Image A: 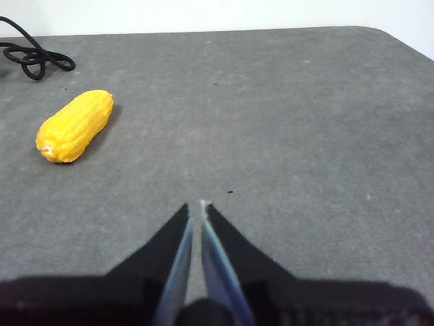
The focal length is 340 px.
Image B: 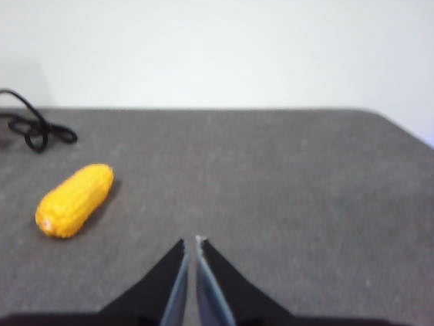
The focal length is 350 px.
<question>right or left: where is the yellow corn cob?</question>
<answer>left</answer>
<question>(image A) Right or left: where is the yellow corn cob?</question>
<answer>left</answer>
